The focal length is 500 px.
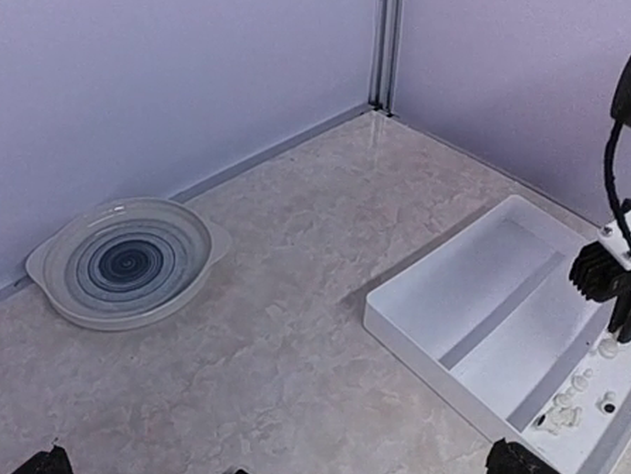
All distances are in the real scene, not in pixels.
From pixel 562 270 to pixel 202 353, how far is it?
402 millimetres

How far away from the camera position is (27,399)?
0.38 m

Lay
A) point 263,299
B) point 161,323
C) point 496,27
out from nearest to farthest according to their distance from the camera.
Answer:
point 161,323, point 263,299, point 496,27

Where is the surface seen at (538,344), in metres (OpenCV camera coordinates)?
(0.218, 0.104, 0.447)

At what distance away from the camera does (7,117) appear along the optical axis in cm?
41.3

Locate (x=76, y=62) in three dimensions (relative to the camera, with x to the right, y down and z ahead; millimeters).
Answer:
(-238, -177, 442)

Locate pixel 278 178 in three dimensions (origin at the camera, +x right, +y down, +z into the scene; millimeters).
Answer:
(-47, -75, 637)

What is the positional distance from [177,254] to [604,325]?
460mm

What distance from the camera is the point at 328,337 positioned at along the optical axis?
45.2 cm

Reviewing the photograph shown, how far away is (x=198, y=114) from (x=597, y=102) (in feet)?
1.74

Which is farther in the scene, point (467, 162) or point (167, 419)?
point (467, 162)

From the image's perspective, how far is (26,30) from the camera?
15.10 inches

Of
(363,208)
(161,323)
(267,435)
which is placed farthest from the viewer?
(363,208)

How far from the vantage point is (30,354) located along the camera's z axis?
16.21 inches

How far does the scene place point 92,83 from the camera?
1.535 ft

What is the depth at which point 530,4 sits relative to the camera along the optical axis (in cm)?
58.8

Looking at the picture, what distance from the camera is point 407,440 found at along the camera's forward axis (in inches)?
14.79

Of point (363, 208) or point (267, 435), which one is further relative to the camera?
point (363, 208)

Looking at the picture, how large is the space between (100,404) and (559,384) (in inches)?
16.14

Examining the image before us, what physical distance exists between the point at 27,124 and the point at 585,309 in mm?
610

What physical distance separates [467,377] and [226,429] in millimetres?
214

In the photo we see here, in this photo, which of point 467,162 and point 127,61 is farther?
point 467,162

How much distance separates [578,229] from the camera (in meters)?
0.61
